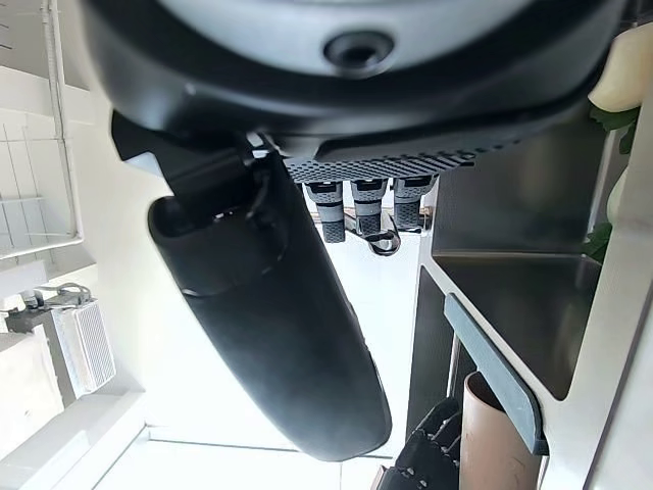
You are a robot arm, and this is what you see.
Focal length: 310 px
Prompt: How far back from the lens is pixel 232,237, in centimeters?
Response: The depth is 6.0 cm.

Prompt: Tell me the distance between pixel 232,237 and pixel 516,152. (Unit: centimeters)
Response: They're about 42.9 cm apart.

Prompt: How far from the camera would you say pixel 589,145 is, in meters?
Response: Around 0.384 m.

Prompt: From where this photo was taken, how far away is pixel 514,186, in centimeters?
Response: Roughly 39.6 cm from the viewpoint.

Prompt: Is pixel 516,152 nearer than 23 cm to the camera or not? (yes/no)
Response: no

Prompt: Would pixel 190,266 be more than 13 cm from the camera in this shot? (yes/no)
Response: no

